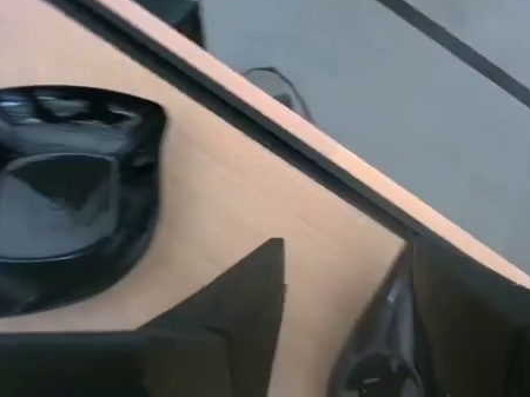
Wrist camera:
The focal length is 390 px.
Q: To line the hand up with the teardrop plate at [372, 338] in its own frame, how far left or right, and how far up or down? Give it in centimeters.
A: 1.3 right, 5.8 down
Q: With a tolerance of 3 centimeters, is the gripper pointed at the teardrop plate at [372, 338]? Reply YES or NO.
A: NO
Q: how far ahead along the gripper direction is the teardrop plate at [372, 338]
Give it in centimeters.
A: 3.0
